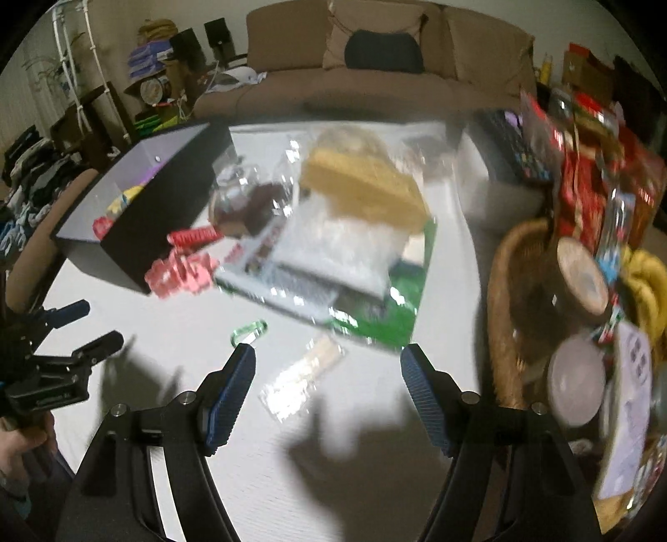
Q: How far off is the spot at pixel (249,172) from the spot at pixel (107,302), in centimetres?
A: 32.3 centimeters
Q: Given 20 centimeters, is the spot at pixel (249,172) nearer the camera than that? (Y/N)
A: N
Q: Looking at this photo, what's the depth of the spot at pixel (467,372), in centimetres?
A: 21.4 centimeters
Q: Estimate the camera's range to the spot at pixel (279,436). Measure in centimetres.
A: 20.1 centimeters
